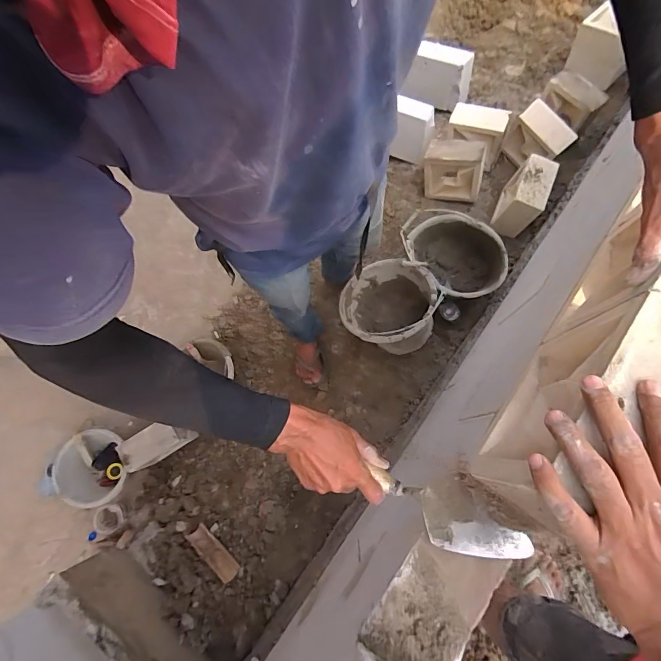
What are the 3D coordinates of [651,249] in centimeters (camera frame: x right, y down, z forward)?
(29.1, -7.3, 34.5)

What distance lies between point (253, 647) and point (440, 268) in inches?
45.94

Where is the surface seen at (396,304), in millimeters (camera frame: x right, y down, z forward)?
(223, -88, 1280)

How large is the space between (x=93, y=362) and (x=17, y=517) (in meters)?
1.356

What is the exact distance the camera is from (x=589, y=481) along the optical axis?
0.876 ft

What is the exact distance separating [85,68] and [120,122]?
0.226ft

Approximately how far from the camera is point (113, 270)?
303 mm

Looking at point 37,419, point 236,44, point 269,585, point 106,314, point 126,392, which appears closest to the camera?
point 236,44

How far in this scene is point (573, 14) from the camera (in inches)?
64.89

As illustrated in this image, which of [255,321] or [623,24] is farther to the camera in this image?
[255,321]

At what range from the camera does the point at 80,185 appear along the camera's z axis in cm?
23.3

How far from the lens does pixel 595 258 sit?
1.769 ft

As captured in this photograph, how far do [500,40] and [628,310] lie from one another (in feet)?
6.048

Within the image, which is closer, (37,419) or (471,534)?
(471,534)

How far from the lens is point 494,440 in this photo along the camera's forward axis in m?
0.453

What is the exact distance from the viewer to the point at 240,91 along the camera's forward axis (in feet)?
0.735

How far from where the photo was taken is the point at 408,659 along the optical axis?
41.6cm

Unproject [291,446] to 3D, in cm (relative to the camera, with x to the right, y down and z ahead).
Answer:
(-4.7, 14.0, 45.8)

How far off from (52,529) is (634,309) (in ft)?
5.393

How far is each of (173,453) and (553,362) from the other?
1.310 metres

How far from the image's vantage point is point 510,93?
155.0cm

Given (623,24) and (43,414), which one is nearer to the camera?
(623,24)

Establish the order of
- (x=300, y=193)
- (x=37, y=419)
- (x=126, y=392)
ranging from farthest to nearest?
(x=37, y=419) > (x=300, y=193) > (x=126, y=392)
